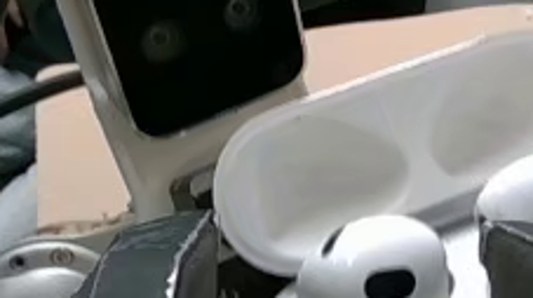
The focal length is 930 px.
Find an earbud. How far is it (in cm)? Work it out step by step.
Pixel: (376, 282)
Edges: (297, 282), (449, 282)
Size in the image = 449 − 297 = 152 px
Real size ≈ 2.4 cm
Distance from the camera = focal length × real size ÷ size in the image = 930 × 2.4 ÷ 152 = 14.7 cm
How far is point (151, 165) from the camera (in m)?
0.19
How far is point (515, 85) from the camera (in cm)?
16.3
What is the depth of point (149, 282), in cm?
7.4
